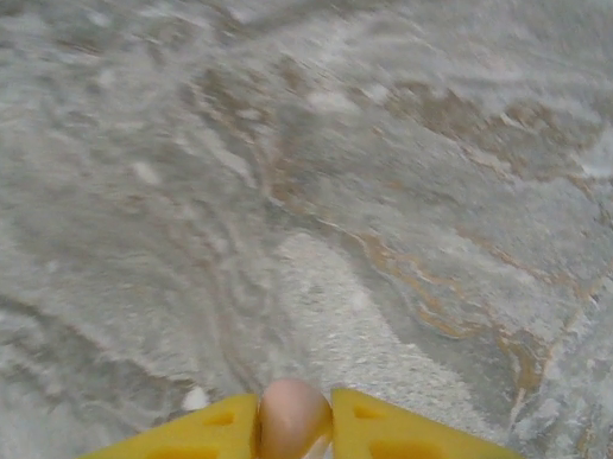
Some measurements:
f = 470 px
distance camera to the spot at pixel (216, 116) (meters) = 0.349
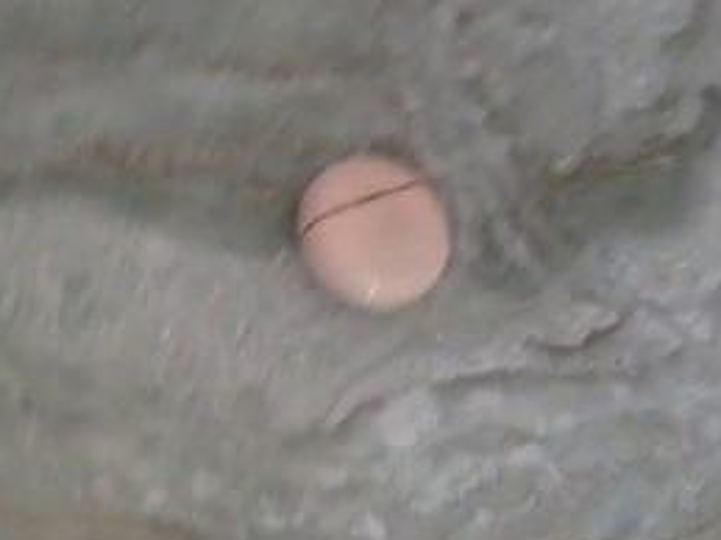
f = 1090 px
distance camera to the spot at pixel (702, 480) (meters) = 0.373
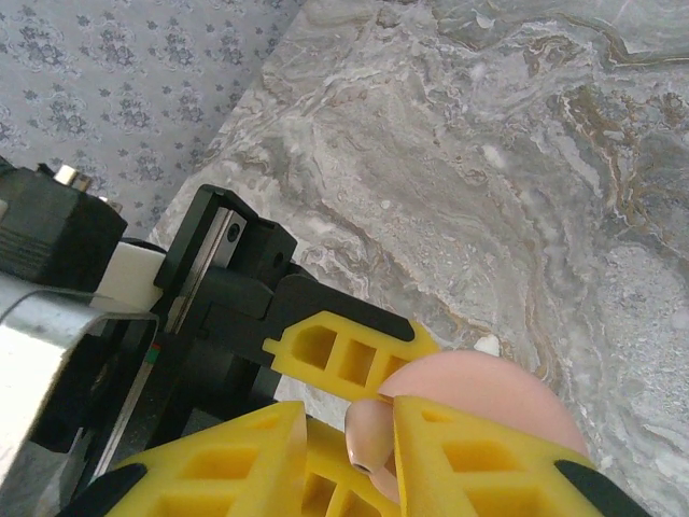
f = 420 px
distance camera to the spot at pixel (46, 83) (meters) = 0.526
